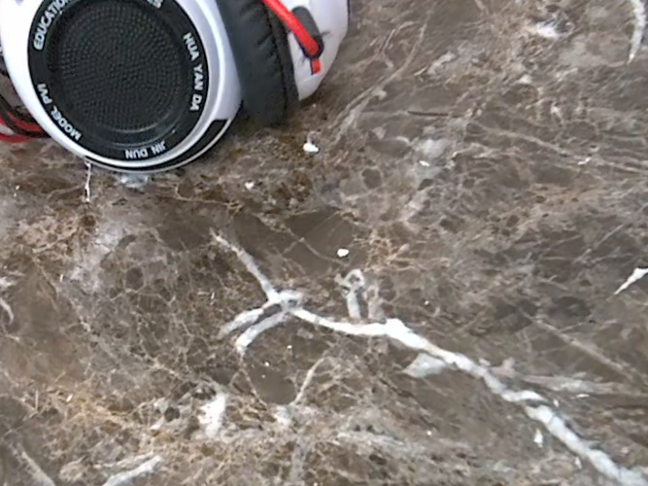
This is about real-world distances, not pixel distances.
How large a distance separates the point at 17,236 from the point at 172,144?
86 millimetres

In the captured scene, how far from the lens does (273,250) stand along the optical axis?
261 millimetres

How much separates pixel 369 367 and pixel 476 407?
0.121 ft

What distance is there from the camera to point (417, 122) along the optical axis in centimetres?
29.1

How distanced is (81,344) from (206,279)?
0.055 meters

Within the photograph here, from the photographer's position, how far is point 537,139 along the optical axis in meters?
0.277

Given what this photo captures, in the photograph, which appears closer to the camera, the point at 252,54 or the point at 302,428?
the point at 302,428

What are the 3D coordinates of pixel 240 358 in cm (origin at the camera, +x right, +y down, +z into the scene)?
(-3.1, 4.0, 23.3)

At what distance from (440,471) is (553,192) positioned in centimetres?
11.3

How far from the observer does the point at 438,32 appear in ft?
1.062

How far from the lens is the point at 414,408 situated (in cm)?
21.4

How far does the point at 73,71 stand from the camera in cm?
24.4

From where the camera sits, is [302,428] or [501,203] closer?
[302,428]

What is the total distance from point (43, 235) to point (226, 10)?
124 mm

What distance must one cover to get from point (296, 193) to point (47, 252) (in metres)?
0.111

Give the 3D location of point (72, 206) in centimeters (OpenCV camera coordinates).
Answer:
(-11.5, -1.4, 29.0)

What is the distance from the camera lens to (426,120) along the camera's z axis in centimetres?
29.1

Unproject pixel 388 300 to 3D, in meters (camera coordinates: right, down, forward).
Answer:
(0.022, 0.021, 0.241)

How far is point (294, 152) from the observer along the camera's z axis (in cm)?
29.1

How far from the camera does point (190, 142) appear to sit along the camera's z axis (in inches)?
10.56
